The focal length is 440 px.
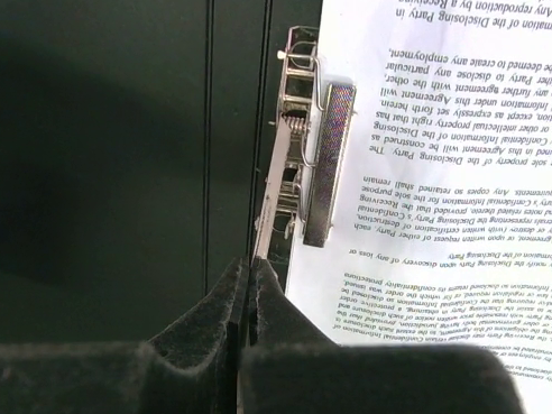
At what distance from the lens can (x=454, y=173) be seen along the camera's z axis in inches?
6.56

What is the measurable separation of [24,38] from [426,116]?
14.6 centimetres

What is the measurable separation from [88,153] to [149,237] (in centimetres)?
4.4

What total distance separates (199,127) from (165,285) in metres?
0.081

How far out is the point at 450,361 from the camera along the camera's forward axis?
32 millimetres

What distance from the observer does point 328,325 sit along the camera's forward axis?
21.6 cm

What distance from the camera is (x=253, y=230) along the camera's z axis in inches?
7.40

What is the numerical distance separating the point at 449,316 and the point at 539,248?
51mm

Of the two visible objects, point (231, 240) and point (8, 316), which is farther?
point (8, 316)

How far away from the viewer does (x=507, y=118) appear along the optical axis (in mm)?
156

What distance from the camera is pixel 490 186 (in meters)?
0.171

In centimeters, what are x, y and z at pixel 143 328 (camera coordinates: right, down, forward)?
(-6.8, 6.1, 22.1)

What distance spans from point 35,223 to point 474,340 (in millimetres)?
217

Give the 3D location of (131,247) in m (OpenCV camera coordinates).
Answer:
(-0.065, 0.018, 0.197)

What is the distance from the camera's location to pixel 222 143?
0.169m

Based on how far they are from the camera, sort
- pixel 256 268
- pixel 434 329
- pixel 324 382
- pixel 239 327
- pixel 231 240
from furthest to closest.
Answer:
pixel 434 329, pixel 231 240, pixel 256 268, pixel 239 327, pixel 324 382

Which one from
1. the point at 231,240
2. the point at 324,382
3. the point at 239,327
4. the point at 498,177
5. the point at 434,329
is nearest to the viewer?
the point at 324,382

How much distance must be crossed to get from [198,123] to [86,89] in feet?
0.141

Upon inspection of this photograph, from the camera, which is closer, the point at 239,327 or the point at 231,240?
the point at 239,327

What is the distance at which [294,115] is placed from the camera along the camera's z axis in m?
0.160

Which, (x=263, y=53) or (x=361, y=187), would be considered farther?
(x=361, y=187)

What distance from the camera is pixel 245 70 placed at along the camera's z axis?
0.508ft

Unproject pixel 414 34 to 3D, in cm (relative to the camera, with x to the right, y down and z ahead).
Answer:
(4.5, -5.6, 14.4)
